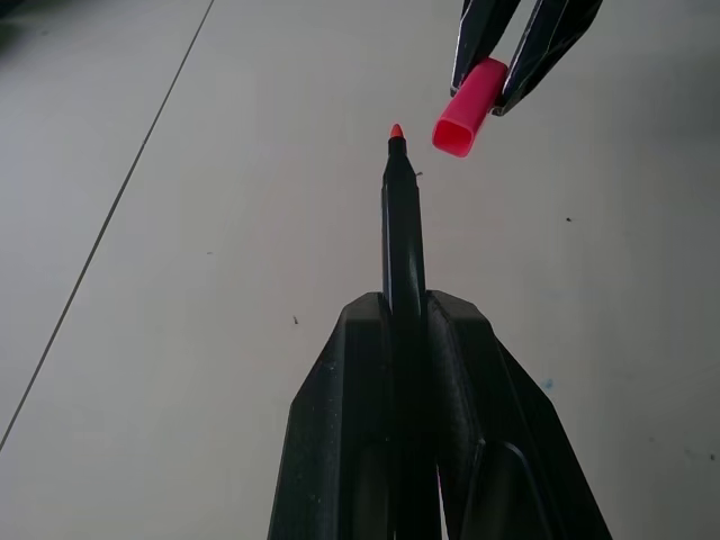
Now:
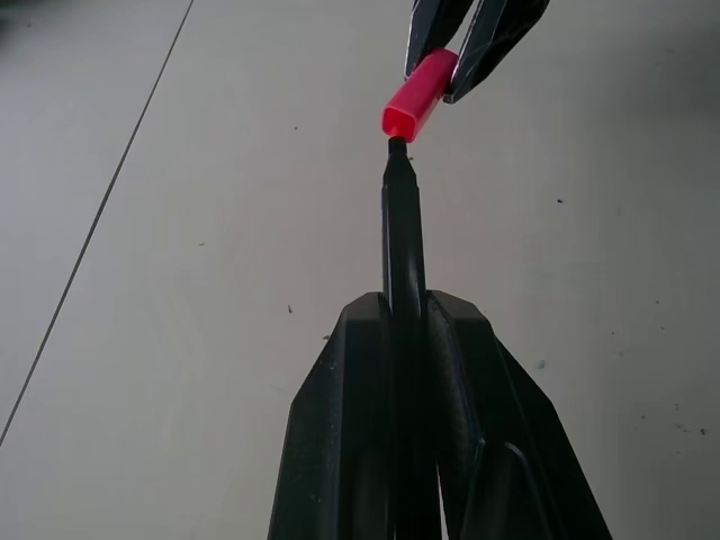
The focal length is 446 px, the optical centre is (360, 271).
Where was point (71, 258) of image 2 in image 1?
[78, 261]
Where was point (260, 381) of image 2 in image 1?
[265, 393]
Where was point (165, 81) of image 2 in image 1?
[178, 88]
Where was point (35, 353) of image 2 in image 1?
[38, 357]
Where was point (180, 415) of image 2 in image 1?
[183, 425]
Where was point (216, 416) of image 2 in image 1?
[220, 427]
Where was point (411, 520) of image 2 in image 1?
on the gripper
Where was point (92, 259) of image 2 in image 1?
[99, 263]
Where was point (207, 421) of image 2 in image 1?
[211, 431]
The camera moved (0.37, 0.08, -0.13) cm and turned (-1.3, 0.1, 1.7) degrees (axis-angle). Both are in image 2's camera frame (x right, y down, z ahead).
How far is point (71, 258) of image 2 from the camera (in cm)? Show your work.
Match in image 1: (78, 261)
Lens distortion: small
With the camera's turn undone = (78, 261) rotated by (1.3, -0.1, -1.7) degrees = (76, 259)
Shift in x = 76 - 71 = 5 px, too small to triangulate
Depth: about 20.3 cm
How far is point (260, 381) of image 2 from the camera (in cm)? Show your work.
Match in image 1: (265, 393)
Lens distortion: small
With the camera's turn undone = (265, 393) rotated by (1.3, -0.1, -1.7) degrees = (268, 385)
Shift in x = 268 - 260 = 8 px, too small to triangulate
Depth: about 16.3 cm
